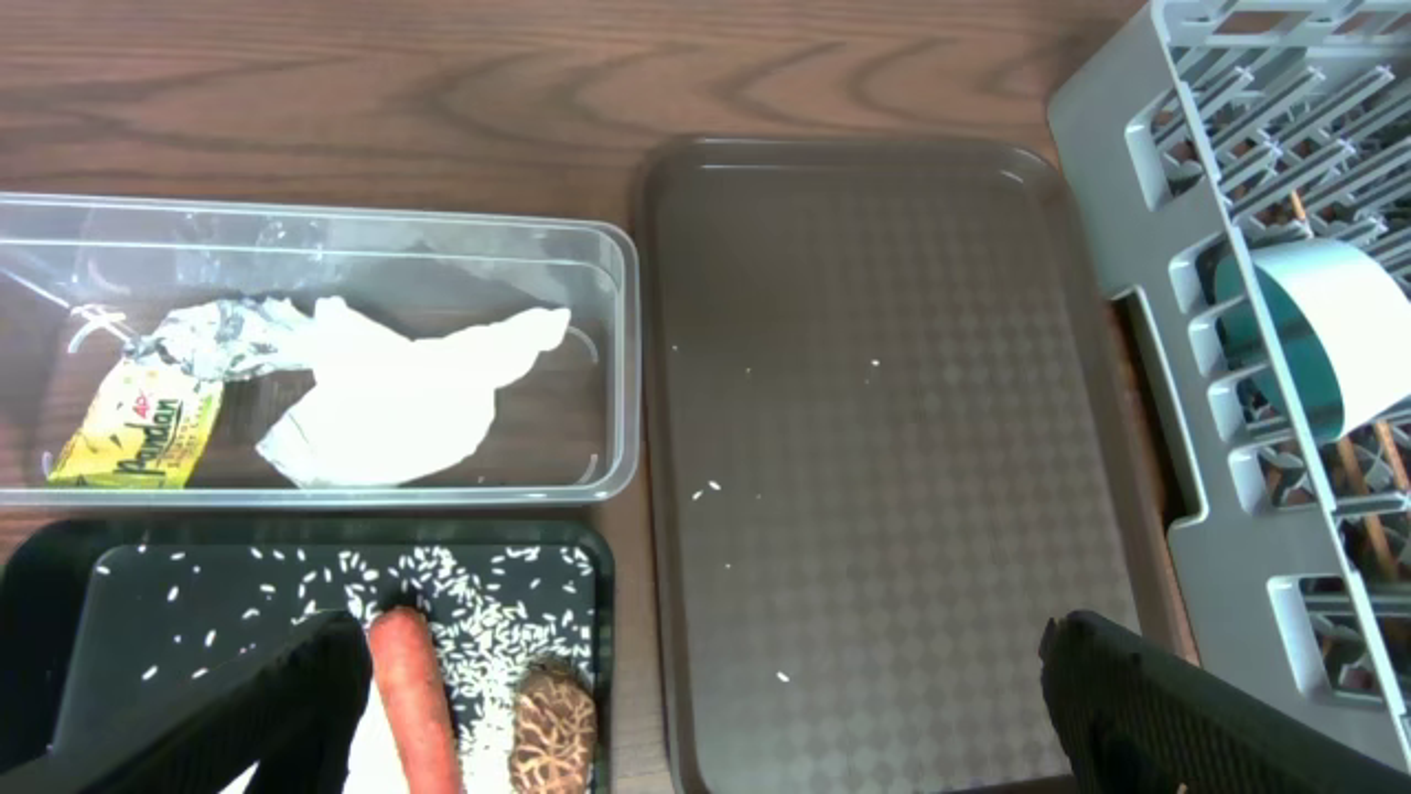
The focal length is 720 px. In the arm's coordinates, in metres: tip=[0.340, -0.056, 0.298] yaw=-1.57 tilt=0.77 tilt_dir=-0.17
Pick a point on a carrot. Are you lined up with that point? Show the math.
Carrot: pixel (400, 636)
Going straight down, the gripper lands at: (616, 628)
Offset right in the image ~ -0.103 m
Offset up in the image ~ -0.004 m
Image right, in the arm's axes = (cos(yaw), sin(yaw)) = (cos(-1.57), sin(-1.57)) = (0.001, -1.000)
Image up, in the arm's axes = (-sin(yaw), cos(yaw)) = (1.000, 0.001)
Move = offset right * image right + offset up * image up = -0.103 * (0.001, -1.000) + (-0.004) * (1.000, 0.001) = (-0.004, 0.103) m
Goal = tip + move = (0.340, -0.056) + (-0.004, 0.103) = (0.336, 0.047) m
Length of the move = sqrt((-0.004)**2 + 0.103**2) = 0.103 m
Lined up (within 0.02 m)? 0.103 >= 0.02, so no
